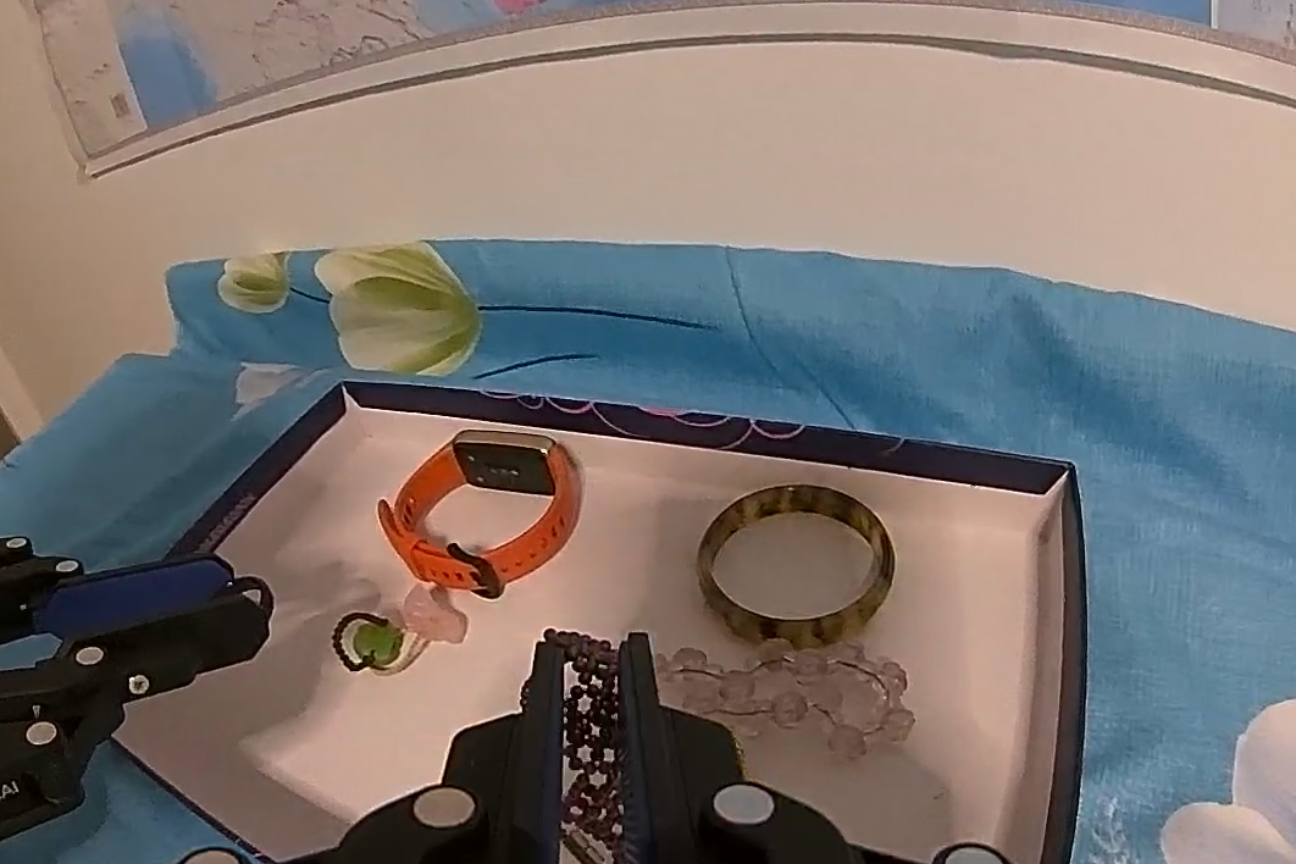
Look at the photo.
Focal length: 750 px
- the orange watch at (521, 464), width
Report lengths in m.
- 0.068 m
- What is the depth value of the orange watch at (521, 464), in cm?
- 27.4 cm
